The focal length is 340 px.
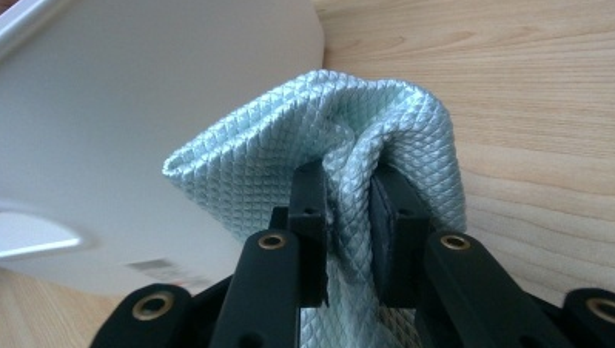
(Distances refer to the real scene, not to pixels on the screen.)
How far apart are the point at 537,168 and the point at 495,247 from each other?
44 mm

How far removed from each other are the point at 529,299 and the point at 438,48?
0.218 m

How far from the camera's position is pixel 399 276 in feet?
0.258

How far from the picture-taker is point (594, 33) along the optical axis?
0.183 metres

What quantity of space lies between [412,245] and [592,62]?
0.176 m

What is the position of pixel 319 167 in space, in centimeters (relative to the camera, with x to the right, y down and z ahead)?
(0.4, -0.2, 9.8)

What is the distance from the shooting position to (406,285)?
0.260 feet

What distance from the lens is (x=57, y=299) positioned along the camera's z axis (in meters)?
0.265

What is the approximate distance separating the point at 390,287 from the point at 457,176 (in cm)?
3.8

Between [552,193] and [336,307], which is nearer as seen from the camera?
[336,307]

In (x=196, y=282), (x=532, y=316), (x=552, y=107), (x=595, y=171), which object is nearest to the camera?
(x=532, y=316)

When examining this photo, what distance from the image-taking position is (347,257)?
0.088 m

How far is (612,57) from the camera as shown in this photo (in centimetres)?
16.9

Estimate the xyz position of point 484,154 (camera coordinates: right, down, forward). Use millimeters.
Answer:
(91, -10, 171)

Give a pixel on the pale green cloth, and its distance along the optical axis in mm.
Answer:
(324,136), 96 mm

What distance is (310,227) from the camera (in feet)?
0.248

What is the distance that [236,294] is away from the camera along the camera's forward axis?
2.24 inches

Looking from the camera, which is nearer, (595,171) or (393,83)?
(393,83)
